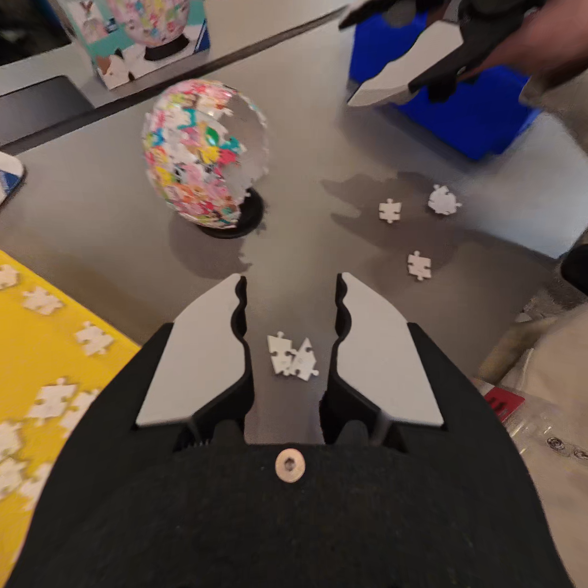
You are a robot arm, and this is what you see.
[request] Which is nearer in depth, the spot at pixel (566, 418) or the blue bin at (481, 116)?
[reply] spot at pixel (566, 418)
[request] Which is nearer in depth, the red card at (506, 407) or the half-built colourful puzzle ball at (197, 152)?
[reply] half-built colourful puzzle ball
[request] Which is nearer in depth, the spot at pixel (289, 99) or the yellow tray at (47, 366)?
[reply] yellow tray at (47, 366)
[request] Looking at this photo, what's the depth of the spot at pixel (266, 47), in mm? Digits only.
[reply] 440
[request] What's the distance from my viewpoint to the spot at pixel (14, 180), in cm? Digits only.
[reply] 30.2
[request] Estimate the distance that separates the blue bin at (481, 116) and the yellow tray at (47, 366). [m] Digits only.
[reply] 0.592
